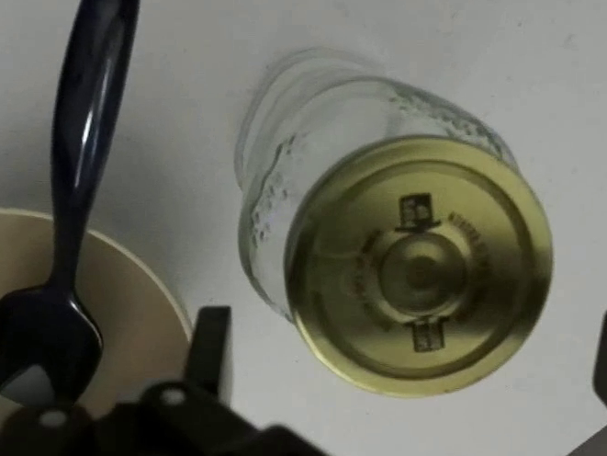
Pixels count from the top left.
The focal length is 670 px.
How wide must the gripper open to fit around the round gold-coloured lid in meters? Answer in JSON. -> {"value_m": 0.064}
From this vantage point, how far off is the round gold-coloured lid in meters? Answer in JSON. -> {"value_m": 0.160}
